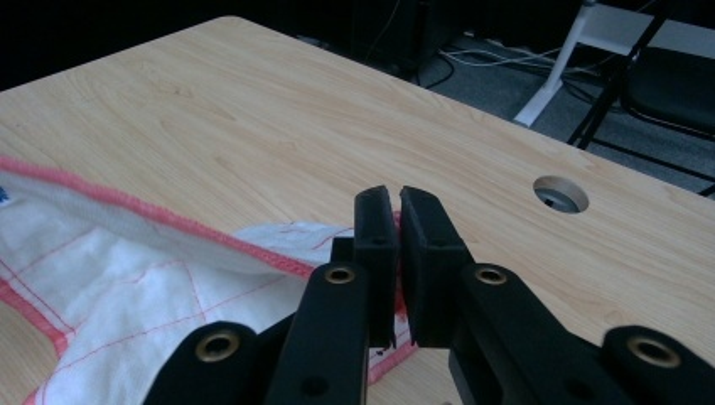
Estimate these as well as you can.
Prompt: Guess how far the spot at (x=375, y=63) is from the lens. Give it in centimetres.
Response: Approx. 153.4 centimetres.

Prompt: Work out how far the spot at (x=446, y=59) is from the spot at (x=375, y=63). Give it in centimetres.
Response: Approx. 50.8 centimetres.

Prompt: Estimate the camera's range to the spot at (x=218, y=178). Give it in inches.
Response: Approx. 13.0 inches.

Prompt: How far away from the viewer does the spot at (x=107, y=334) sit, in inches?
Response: Approx. 8.1 inches.

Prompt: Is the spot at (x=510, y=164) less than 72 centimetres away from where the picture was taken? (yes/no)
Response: Yes.

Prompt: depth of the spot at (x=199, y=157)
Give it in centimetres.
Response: Approx. 34.7 centimetres.

